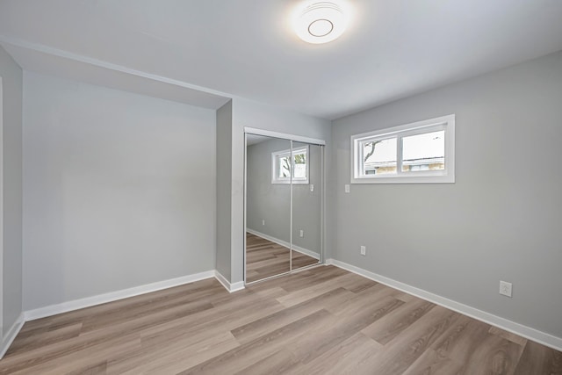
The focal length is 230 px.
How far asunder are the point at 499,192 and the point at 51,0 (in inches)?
145

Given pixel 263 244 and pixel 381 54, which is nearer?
pixel 381 54

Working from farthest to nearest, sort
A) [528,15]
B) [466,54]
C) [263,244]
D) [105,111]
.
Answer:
[263,244], [105,111], [466,54], [528,15]

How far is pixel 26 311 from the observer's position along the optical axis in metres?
2.13

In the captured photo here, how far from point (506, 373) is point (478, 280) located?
2.76 ft

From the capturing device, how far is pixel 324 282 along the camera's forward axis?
3.07m

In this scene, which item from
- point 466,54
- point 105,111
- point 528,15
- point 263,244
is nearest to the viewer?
point 528,15

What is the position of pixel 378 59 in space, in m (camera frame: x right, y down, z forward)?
(0.84, -1.11, 1.97)

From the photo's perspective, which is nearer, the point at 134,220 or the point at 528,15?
the point at 528,15

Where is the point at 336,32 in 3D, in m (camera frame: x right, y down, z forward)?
(0.38, -1.05, 1.54)

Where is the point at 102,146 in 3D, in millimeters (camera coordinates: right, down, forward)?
(-1934, -447, 2469)

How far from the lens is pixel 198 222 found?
122 inches

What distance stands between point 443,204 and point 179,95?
323 centimetres

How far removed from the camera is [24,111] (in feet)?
6.93

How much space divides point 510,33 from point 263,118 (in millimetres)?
2347

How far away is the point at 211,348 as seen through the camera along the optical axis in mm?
1822

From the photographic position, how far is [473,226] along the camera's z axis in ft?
7.46

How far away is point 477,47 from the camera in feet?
5.90

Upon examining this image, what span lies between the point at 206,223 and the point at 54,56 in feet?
7.19

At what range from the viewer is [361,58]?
196cm

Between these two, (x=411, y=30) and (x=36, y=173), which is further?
(x=36, y=173)

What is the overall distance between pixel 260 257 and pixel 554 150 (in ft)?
10.2

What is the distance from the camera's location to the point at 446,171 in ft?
8.09
